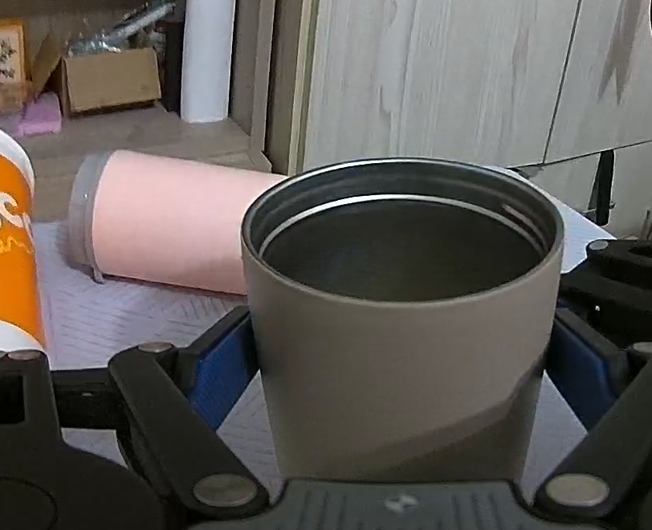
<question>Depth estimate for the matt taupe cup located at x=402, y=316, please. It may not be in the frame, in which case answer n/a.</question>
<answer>10 centimetres.</answer>
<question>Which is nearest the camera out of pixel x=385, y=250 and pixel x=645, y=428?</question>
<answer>Pixel x=645, y=428.</answer>
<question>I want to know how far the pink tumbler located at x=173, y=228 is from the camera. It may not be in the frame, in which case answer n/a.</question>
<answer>27 centimetres.</answer>
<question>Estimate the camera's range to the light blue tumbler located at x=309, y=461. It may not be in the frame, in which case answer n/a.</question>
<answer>n/a</answer>
